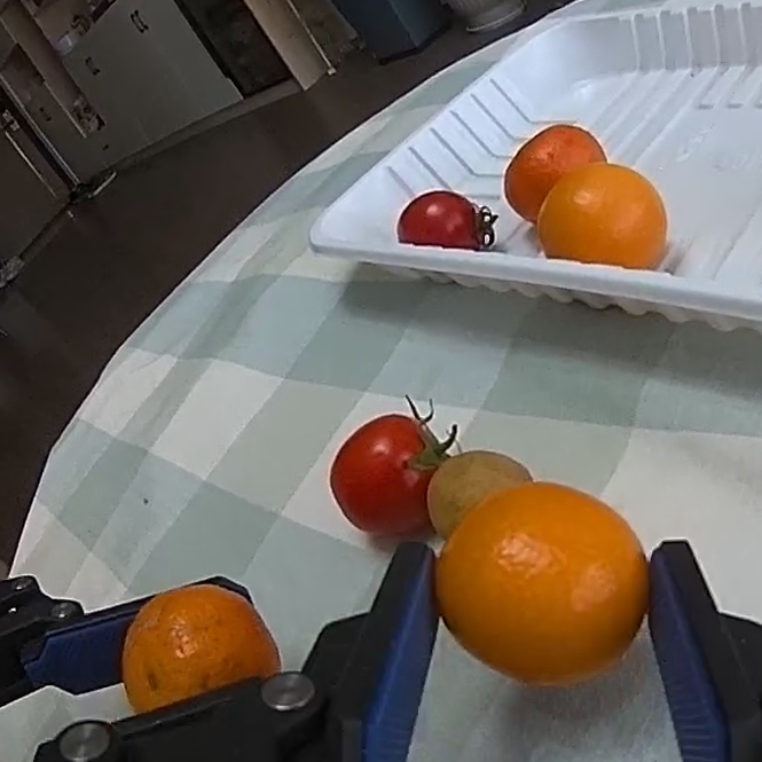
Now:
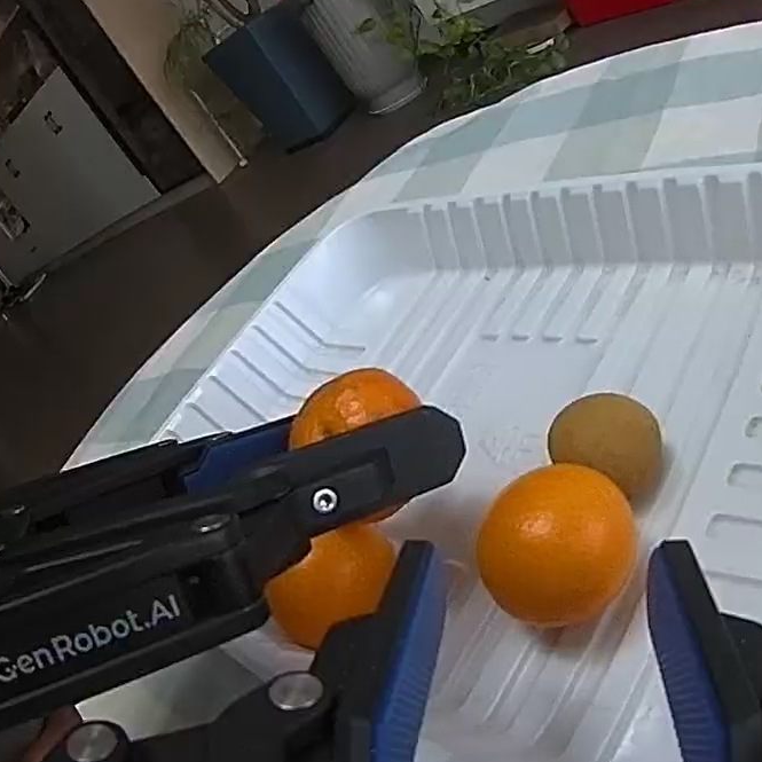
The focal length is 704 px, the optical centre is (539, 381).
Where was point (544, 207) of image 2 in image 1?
[753, 15]
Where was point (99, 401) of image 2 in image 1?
[171, 286]
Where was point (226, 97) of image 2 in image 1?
[319, 6]
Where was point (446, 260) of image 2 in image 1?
[650, 61]
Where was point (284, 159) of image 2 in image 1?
[375, 69]
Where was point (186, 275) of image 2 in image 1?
[269, 172]
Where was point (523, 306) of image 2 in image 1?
[733, 87]
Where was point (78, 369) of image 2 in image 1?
[150, 257]
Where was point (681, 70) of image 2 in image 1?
out of view
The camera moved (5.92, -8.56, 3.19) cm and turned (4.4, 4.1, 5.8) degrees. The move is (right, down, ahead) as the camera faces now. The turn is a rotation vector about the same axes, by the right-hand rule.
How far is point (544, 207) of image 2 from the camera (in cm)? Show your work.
In image 1: (753, 15)
Lens distortion: too large to triangulate
Depth ≈ 26.6 cm
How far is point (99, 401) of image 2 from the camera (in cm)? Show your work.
In image 1: (171, 286)
Lens distortion: too large to triangulate
Depth ≈ 191.2 cm
